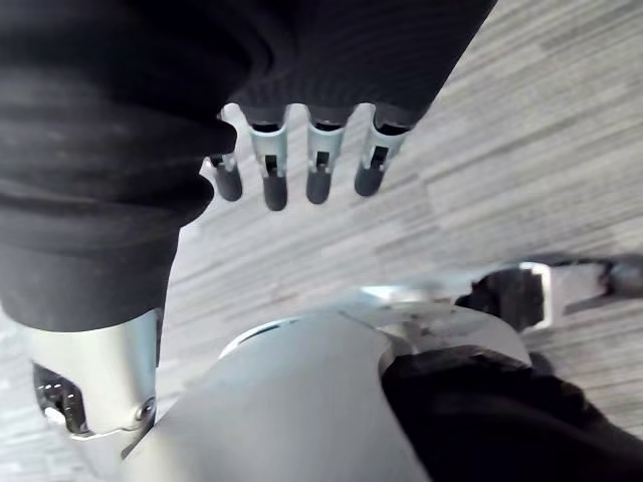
- point <197, 355> to point <242, 376> straight line (meters): 0.819
- proximity winner point <242, 376> vs point <496, 242>: point <242, 376>
- point <197, 355> rearward offset from point <177, 427> (meters): 0.742
